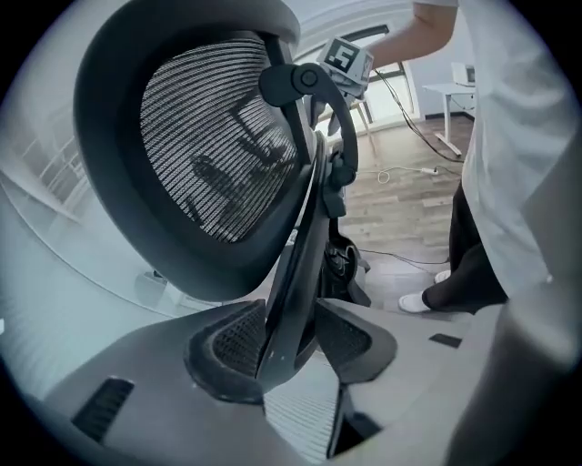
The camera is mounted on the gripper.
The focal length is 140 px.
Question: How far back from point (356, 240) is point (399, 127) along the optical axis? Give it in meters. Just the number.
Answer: 0.50

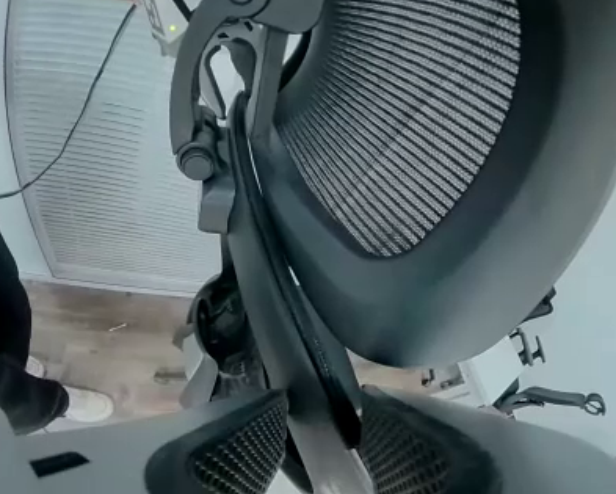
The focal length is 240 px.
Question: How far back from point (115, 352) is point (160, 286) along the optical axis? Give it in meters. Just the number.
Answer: 0.29

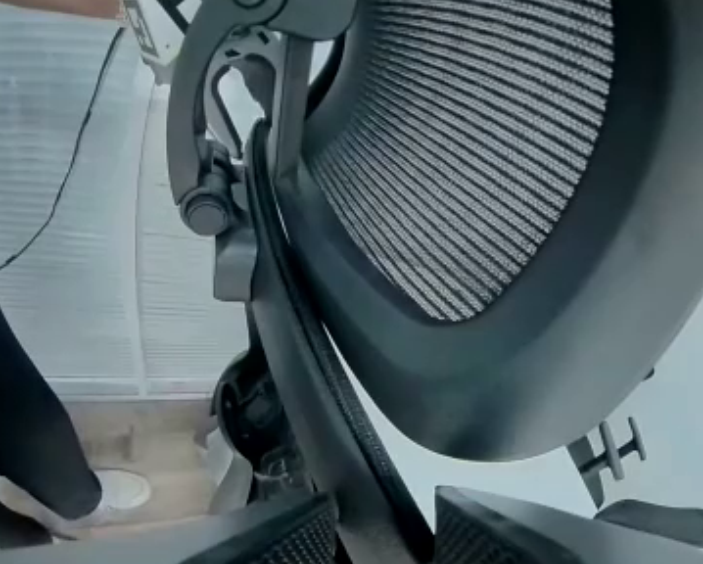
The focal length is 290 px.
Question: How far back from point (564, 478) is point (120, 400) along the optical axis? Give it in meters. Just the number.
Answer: 0.41

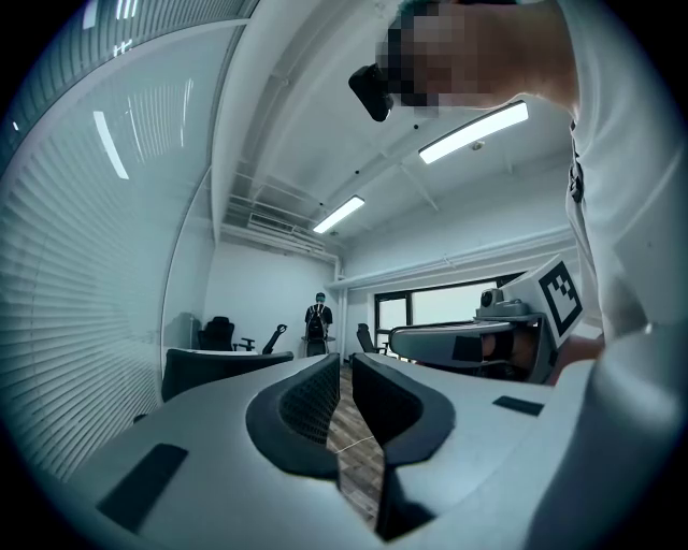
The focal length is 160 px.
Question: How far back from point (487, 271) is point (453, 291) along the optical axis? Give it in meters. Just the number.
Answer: 0.51

